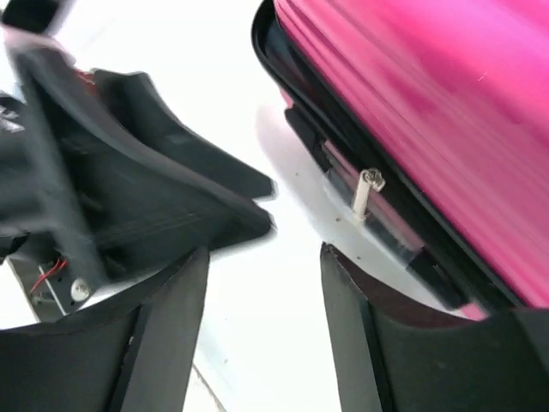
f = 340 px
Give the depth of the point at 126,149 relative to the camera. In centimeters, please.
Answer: Maybe 13.6 cm.
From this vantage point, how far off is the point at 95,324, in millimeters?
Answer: Roughly 66 mm.
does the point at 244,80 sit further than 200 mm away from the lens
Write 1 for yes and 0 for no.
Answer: 1
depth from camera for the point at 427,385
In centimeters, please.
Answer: I'd say 5.3 cm.
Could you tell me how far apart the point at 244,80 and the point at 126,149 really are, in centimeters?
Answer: About 34.2 cm apart.
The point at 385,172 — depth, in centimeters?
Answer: Looks like 22.9 cm.
